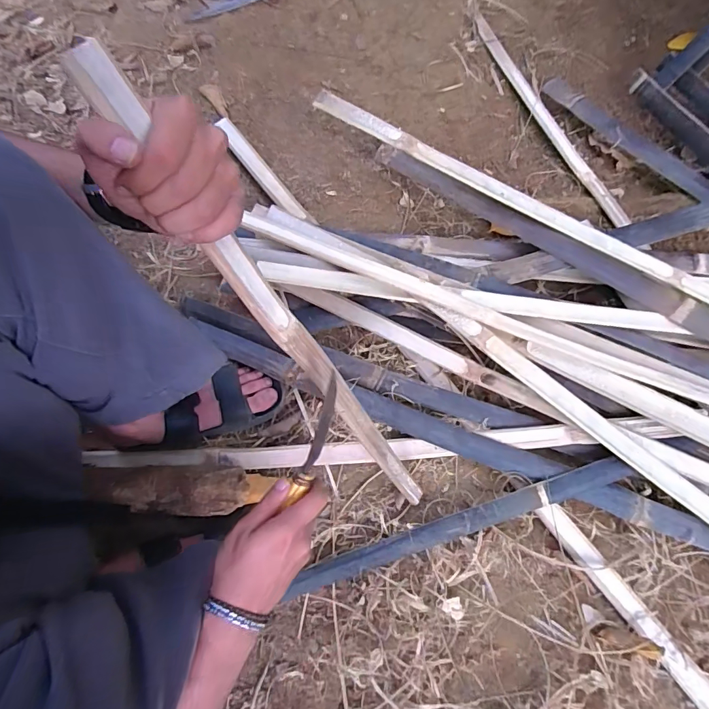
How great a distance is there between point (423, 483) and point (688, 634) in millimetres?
386

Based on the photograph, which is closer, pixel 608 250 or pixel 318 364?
pixel 318 364

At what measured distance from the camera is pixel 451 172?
2.153ft

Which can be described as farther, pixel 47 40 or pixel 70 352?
pixel 47 40

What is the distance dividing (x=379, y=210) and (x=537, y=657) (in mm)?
712

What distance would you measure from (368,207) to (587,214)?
40.1cm

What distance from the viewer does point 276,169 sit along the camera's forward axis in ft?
2.562

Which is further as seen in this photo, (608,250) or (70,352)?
(608,250)

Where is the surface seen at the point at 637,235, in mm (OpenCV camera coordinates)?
(444, -186, 657)

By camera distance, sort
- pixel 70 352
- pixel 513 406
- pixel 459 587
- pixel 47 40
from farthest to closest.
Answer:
pixel 47 40 > pixel 513 406 > pixel 459 587 > pixel 70 352

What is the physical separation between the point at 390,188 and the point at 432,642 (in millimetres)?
713

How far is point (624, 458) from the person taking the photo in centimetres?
55.8

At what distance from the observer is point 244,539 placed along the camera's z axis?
377 millimetres

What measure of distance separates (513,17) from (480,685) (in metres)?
1.240

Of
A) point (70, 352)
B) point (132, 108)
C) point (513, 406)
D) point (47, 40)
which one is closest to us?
point (132, 108)

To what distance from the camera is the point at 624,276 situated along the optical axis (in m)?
0.639

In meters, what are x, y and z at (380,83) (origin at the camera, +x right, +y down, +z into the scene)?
(0.052, -0.548, 0.846)

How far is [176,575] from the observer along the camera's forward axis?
0.425 meters

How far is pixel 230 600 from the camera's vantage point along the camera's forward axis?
1.169ft

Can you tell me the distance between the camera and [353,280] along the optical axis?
0.593m

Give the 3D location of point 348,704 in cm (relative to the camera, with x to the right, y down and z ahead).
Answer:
(-0.7, 44.5, 53.3)

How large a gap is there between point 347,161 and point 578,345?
0.509m

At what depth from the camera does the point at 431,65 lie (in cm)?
85.7
